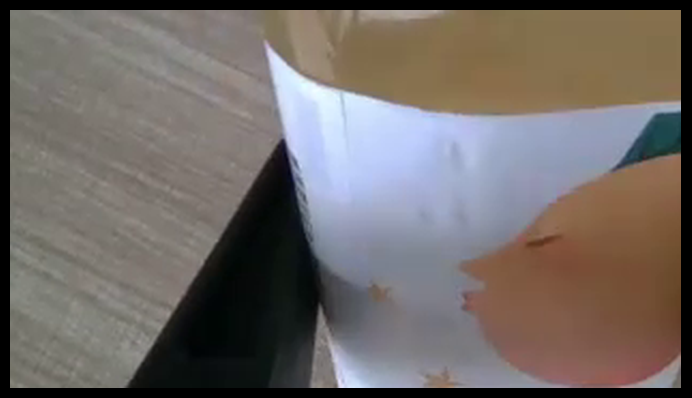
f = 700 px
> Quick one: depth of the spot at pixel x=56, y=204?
0.22 meters
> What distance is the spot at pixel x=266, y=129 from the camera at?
0.22 meters
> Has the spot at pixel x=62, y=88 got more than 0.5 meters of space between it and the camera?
no
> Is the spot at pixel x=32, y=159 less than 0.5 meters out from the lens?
yes
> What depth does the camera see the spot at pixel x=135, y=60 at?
0.23 meters
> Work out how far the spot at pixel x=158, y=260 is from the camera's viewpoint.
0.21 meters
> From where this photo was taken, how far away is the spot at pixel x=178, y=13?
0.23 meters
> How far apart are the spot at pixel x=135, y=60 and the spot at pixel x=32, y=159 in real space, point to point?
0.04 meters
